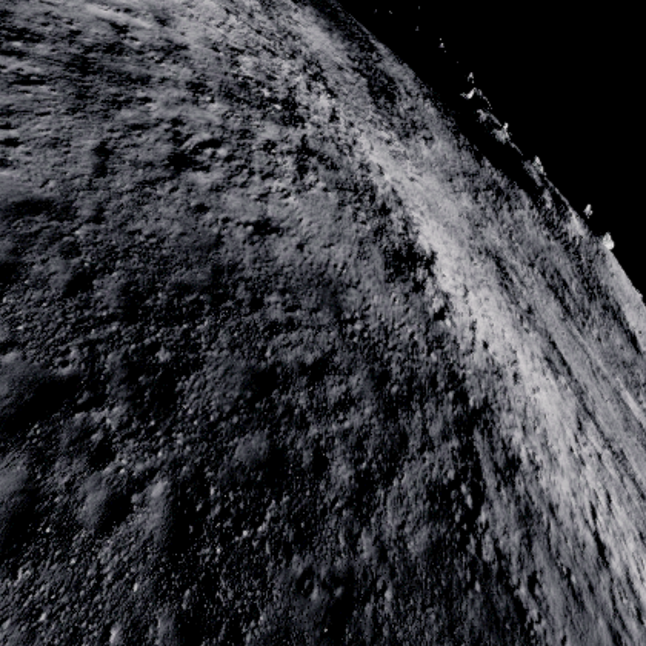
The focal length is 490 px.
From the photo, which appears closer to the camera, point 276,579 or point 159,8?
point 276,579

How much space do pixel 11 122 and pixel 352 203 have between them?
1342 cm

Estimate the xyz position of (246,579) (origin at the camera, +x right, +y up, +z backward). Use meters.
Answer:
(-1.14, -3.87, -8.30)

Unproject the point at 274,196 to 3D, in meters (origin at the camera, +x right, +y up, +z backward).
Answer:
(-1.61, 4.35, -16.29)

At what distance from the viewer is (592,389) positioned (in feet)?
127

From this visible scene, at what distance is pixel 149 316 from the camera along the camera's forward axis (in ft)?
33.0

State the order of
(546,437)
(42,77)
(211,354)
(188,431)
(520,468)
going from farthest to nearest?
(546,437), (520,468), (42,77), (211,354), (188,431)

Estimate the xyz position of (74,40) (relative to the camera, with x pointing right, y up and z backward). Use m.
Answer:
(-7.21, 8.24, -13.68)

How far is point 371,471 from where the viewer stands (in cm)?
1147

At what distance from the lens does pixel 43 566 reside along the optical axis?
6.80 meters

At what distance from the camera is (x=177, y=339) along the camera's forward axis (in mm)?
10169

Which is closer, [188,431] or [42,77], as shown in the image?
[188,431]

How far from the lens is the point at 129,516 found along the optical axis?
25.5 feet

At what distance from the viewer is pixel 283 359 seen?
11797mm

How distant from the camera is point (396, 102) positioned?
56.8 metres

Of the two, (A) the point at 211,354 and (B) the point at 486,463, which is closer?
(A) the point at 211,354

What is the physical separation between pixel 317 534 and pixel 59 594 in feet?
14.0

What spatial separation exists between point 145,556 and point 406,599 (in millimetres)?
5069

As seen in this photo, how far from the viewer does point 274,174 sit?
1724 centimetres

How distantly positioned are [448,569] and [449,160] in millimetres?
54337

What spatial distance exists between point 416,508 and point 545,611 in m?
4.21

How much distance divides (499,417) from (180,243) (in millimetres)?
12480

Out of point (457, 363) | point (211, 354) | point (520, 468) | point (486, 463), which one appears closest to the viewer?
point (211, 354)
